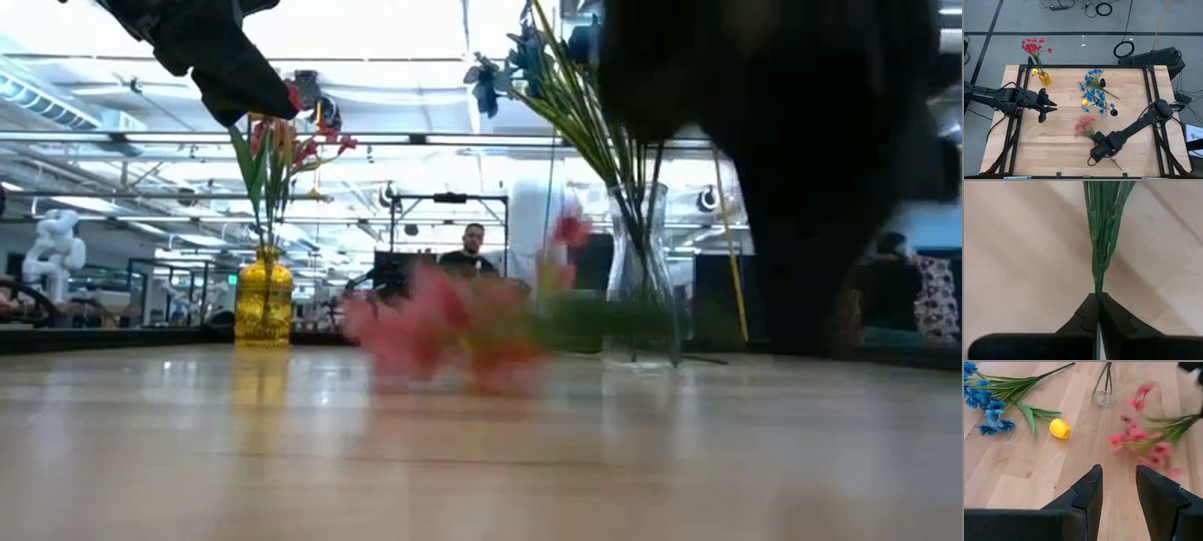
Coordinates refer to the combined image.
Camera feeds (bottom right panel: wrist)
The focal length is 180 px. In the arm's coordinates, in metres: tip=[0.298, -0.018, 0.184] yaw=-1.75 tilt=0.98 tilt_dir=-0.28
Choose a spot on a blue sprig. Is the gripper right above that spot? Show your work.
Blue sprig: pixel (983, 400)
Where the gripper would land: (1092, 531)
Error right in the image ~ -0.219 m
Error up in the image ~ 0.213 m
Image right, in the arm's axes = (cos(yaw), sin(yaw)) = (cos(-1.75), sin(-1.75)) = (-0.178, -0.984)
Image up, in the arm's axes = (-sin(yaw), cos(yaw)) = (0.984, -0.178)
Move = error right * image right + error up * image up = -0.219 * (-0.178, -0.984) + 0.213 * (0.984, -0.178) = (0.249, 0.178) m
New position = tip + move = (0.298, -0.018) + (0.249, 0.178) = (0.547, 0.160) m
Distance to move = sqrt(0.249**2 + 0.178**2) = 0.306 m
Lined up (within 0.02 m)? 0.306 >= 0.02, so no
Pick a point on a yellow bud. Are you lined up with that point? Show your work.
Yellow bud: pixel (1059, 428)
Where the gripper would land: (1092, 531)
Error right in the image ~ -0.070 m
Error up in the image ~ 0.165 m
Image right, in the arm's axes = (cos(yaw), sin(yaw)) = (cos(-1.75), sin(-1.75)) = (-0.178, -0.984)
Image up, in the arm's axes = (-sin(yaw), cos(yaw)) = (0.984, -0.178)
Move = error right * image right + error up * image up = -0.070 * (-0.178, -0.984) + 0.165 * (0.984, -0.178) = (0.175, 0.040) m
New position = tip + move = (0.298, -0.018) + (0.175, 0.040) = (0.473, 0.022) m
Distance to move = sqrt(0.175**2 + 0.040**2) = 0.180 m
Lined up (within 0.02 m)? 0.180 >= 0.02, so no
